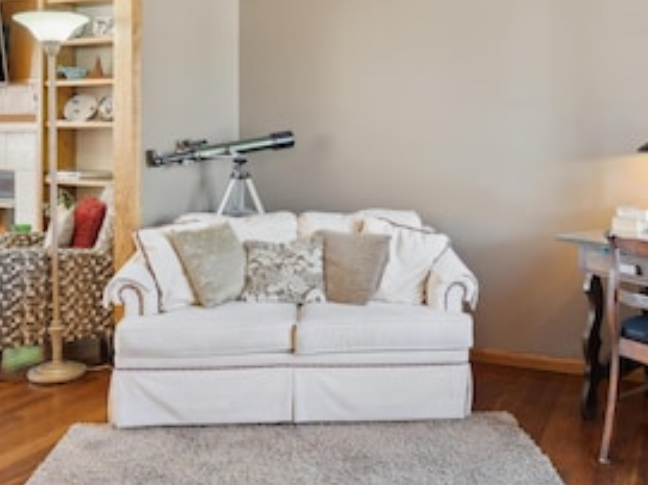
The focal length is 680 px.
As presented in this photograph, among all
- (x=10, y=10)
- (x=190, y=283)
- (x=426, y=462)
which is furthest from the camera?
(x=10, y=10)

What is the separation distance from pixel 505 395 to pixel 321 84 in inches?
83.6

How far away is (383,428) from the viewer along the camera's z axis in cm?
312

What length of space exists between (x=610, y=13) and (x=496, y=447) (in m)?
2.26

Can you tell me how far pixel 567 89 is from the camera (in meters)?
3.55

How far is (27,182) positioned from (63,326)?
1.89 metres

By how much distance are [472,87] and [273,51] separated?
1355mm

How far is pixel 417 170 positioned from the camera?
404cm

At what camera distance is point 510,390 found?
3.58 meters

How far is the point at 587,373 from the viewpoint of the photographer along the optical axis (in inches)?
126

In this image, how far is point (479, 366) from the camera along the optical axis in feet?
13.0

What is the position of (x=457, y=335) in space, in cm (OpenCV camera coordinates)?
(61, 40, 311)

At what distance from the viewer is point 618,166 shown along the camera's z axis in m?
3.50

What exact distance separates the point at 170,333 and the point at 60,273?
43.2 inches

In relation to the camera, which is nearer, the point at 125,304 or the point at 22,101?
the point at 125,304

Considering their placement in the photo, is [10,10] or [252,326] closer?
[252,326]

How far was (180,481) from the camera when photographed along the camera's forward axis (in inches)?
107

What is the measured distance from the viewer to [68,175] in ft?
14.8

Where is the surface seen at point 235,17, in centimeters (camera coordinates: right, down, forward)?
(-58, -151, 443)

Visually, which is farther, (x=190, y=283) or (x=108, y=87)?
(x=108, y=87)

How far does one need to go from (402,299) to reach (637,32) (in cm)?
186

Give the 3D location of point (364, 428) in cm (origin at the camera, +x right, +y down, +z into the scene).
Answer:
(19, 79, 312)

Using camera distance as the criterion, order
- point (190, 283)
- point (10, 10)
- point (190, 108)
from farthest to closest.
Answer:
1. point (10, 10)
2. point (190, 108)
3. point (190, 283)
